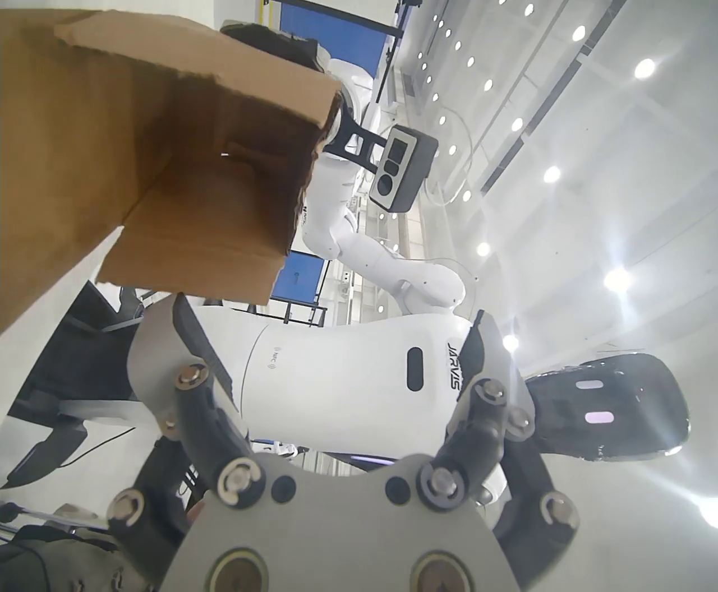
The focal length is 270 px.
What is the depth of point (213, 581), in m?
0.042
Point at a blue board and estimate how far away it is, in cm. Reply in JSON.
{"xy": [298, 282], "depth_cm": 429.4}
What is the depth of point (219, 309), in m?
0.507
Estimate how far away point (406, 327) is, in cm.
46.0
